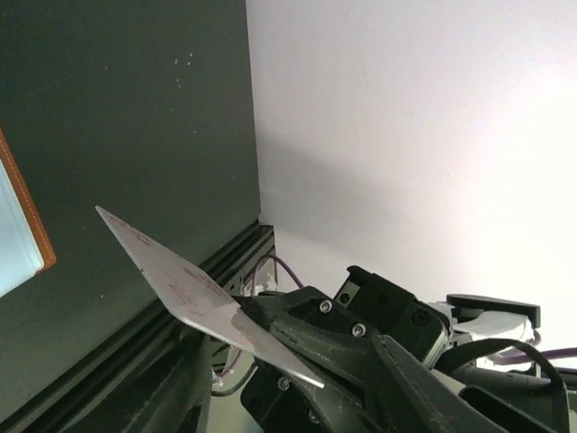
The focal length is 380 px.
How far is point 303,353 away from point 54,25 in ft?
0.981

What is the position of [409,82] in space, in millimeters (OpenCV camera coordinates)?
(216, -239, 671)

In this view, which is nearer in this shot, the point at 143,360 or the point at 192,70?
the point at 143,360

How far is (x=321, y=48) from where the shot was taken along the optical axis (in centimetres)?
68.9

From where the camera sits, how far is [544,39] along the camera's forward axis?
1.965 ft

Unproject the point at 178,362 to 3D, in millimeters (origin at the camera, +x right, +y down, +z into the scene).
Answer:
(-21, 29, 72)

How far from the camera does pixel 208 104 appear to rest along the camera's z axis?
0.514m

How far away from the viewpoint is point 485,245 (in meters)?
0.713

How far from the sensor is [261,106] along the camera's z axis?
0.739 metres

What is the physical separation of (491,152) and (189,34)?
21.12 inches

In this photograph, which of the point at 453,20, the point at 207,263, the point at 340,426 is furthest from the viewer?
the point at 453,20

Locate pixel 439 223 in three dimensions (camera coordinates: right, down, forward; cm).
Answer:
(29.2, 1.4, 72.6)

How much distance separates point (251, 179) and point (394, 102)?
0.297 m

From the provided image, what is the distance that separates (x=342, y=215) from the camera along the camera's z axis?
0.766 m

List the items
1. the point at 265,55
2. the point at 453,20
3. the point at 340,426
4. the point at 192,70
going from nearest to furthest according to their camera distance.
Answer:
1. the point at 340,426
2. the point at 192,70
3. the point at 453,20
4. the point at 265,55

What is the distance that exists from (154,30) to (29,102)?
18.6 cm

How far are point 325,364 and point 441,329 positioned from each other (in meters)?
0.066

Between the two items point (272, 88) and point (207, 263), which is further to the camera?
point (272, 88)

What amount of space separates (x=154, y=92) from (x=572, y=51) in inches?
24.93

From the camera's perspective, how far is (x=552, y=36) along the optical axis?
1.949 feet

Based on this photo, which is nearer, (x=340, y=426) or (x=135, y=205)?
(x=340, y=426)

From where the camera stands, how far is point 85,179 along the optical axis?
0.307m

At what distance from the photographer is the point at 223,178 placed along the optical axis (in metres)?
0.566
